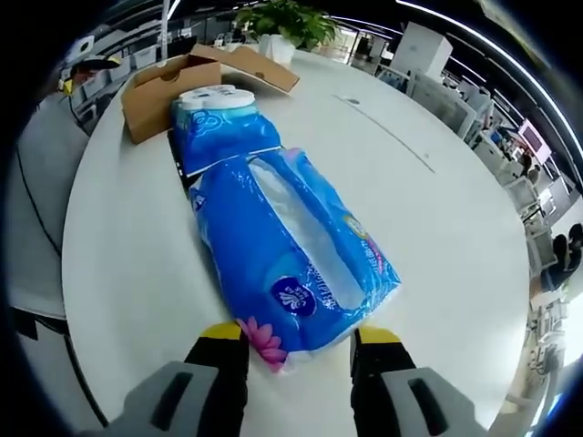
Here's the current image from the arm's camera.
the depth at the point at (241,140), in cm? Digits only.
15.0

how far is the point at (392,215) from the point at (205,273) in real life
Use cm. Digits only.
19.0

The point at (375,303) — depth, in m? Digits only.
0.083

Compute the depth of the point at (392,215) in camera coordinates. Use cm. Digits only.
19.4

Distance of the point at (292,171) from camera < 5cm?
No.

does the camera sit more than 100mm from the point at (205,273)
Yes.

